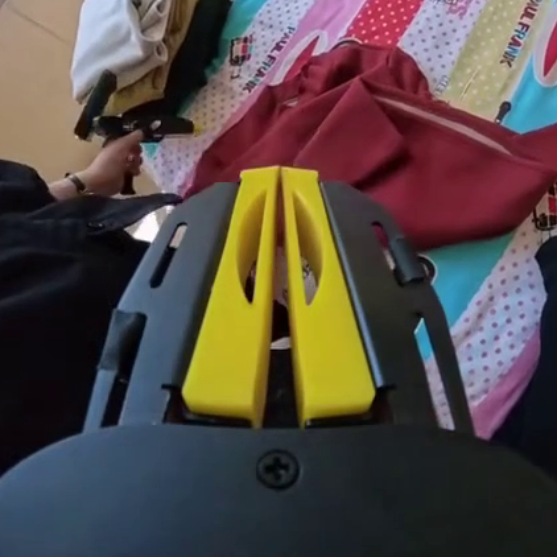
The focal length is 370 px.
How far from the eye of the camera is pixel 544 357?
1.176 ft

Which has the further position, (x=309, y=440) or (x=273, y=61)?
(x=273, y=61)

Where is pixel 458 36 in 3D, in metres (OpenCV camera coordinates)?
(0.291, -0.363, 0.452)

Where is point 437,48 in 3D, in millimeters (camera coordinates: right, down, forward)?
(256, -346, 467)

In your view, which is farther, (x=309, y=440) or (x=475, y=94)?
(x=475, y=94)

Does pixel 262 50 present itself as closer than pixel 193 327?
No

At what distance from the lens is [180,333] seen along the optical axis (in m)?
0.074

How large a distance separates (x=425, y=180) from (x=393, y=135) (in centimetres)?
7.5

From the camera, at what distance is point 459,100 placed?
0.461 metres

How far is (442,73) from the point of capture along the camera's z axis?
0.466 meters

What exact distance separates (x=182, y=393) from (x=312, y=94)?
21.51 inches

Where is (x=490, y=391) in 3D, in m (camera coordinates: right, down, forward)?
(0.275, 0.162, 0.444)

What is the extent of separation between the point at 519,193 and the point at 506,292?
13.3 cm

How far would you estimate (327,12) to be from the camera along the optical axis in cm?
54.6

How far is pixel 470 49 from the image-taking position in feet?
1.465

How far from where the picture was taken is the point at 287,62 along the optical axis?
1.883 ft

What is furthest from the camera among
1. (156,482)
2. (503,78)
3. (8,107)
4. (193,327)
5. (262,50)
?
(8,107)

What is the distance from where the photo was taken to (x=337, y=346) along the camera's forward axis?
0.242ft

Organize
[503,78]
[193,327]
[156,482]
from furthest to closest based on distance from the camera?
[503,78] → [193,327] → [156,482]

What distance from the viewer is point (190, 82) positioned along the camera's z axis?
2.021ft

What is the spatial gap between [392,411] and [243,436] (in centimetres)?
2.7

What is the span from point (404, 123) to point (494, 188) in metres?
0.152

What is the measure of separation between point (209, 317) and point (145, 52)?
23.42 inches
